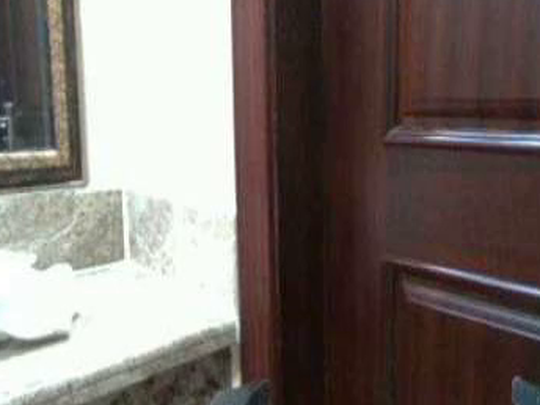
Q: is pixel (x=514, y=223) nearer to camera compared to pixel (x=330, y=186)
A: Yes
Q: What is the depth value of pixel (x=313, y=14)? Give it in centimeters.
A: 77.6 centimetres
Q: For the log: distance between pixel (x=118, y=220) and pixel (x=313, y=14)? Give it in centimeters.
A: 53.0 centimetres
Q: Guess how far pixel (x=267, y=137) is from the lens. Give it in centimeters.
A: 74.9 centimetres
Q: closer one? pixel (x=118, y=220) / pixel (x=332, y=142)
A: Pixel (x=332, y=142)
